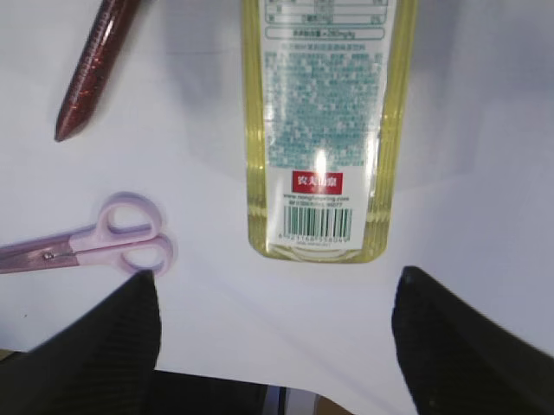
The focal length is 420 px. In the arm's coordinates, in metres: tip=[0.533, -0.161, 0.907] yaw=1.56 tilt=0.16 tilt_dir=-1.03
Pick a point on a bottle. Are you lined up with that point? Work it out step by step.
Bottle: pixel (318, 129)
Going straight down, the gripper lands at: (288, 204)
Offset right in the image: about 0.009 m
Offset up in the image: about 0.029 m
Image right, in the arm's axes = (cos(yaw), sin(yaw)) = (cos(1.56), sin(1.56)) = (0.011, 1.000)
Image up, in the arm's axes = (-sin(yaw), cos(yaw)) = (-1.000, 0.011)
Move = offset right * image right + offset up * image up = 0.009 * (0.011, 1.000) + 0.029 * (-1.000, 0.011) = (-0.029, 0.009) m
Target = tip + move = (0.533, -0.161) + (-0.029, 0.009) = (0.504, -0.152) m
Distance to move = sqrt((-0.029)^2 + 0.009^2) = 0.030 m
Lined up (within 0.02 m)? 0.030 >= 0.02, so no
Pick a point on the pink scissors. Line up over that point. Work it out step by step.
Pink scissors: pixel (94, 242)
Going straight down, the gripper lands at: (288, 204)
Offset right in the image: about -0.116 m
Offset up in the image: about -0.066 m
Image right, in the arm's axes = (cos(yaw), sin(yaw)) = (cos(1.56), sin(1.56)) = (0.011, 1.000)
Image up, in the arm's axes = (-sin(yaw), cos(yaw)) = (-1.000, 0.011)
Move = offset right * image right + offset up * image up = -0.116 * (0.011, 1.000) + (-0.066) * (-1.000, 0.011) = (0.065, -0.117) m
Target = tip + move = (0.533, -0.161) + (0.065, -0.117) = (0.598, -0.278) m
Distance to move = sqrt(0.065^2 + (-0.117)^2) = 0.134 m
Already lined up (within 0.02 m)? 0.134 >= 0.02, so no
